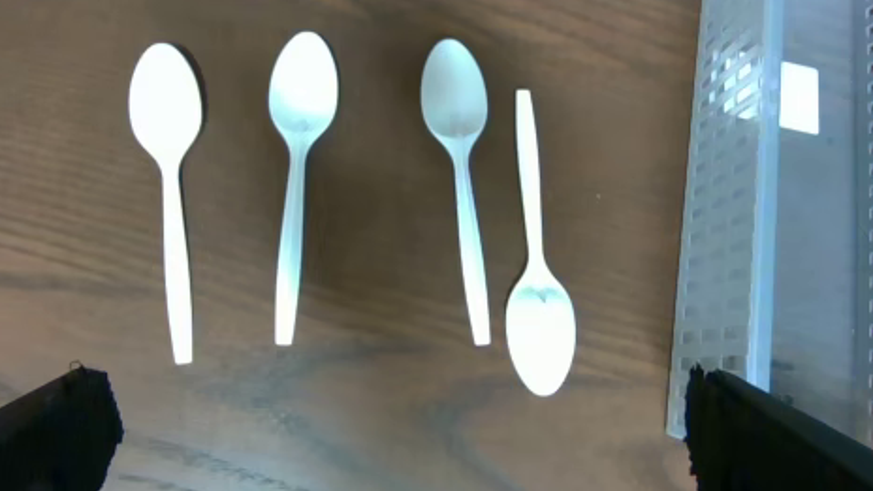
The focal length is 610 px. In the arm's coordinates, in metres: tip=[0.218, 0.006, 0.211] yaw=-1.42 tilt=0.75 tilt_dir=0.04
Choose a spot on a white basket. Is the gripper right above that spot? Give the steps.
White basket: at (834, 264)
Spot straight below the gripper: (347, 379)
Offset right in the picture ≈ 0.275 m
Offset up in the picture ≈ 0.062 m
Picture right, in the arm's axes = (cos(yaw), sin(yaw)) = (cos(-1.42), sin(-1.42)) = (0.150, -0.989)
Picture up, in the arm's axes = (-sin(yaw), cos(yaw)) = (0.989, 0.150)
Move = offset right × picture right + offset up × picture up = 0.275 × (0.150, -0.989) + 0.062 × (0.989, 0.150) = (0.103, -0.263) m
Goal = tip + move = (0.218, 0.006) + (0.103, -0.263) = (0.321, -0.257) m
Distance to move = √(0.103² + (-0.263)²) = 0.282 m
Lined up (within 0.02 m)? 0.282 ≥ 0.02, so no
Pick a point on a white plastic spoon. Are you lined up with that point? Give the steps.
White plastic spoon: at (166, 95)
Spot straight below the gripper: (347, 379)
Offset right in the picture ≈ -0.101 m
Offset up in the picture ≈ 0.146 m
Picture right, in the arm's axes = (cos(yaw), sin(yaw)) = (cos(-1.42), sin(-1.42)) = (0.150, -0.989)
Picture up, in the arm's axes = (-sin(yaw), cos(yaw)) = (0.989, 0.150)
Move = offset right × picture right + offset up × picture up = -0.101 × (0.150, -0.989) + 0.146 × (0.989, 0.150) = (0.129, 0.122) m
Goal = tip + move = (0.218, 0.006) + (0.129, 0.122) = (0.347, 0.128) m
Distance to move = √(0.129² + 0.122²) = 0.178 m
Lined up (within 0.02 m)? 0.178 ≥ 0.02, so no
